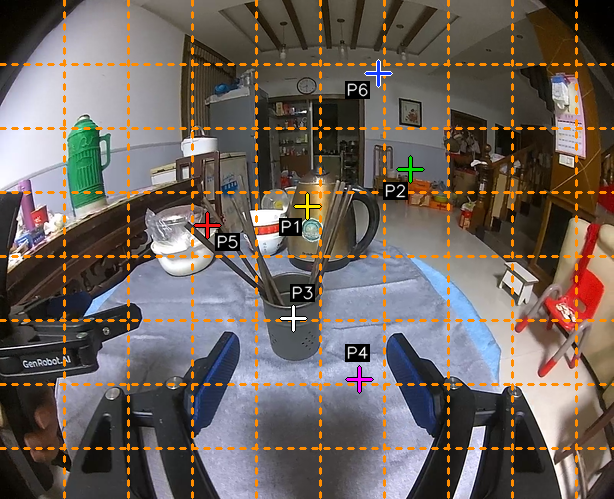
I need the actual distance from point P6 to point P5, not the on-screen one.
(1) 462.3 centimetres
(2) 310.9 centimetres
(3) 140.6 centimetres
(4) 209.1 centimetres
1
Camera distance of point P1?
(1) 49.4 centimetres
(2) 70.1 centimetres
1
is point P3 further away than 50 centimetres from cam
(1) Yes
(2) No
2
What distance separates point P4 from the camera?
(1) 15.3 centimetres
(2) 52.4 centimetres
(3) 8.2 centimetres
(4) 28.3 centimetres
4
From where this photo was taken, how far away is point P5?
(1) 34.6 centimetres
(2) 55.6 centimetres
2
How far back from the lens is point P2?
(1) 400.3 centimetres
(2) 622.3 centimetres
1
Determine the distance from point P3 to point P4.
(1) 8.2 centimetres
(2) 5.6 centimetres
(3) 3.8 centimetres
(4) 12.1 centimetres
4
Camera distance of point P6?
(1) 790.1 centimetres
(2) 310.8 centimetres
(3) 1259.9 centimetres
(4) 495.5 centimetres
2
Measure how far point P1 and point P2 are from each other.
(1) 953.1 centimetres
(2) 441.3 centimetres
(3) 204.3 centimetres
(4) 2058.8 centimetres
2
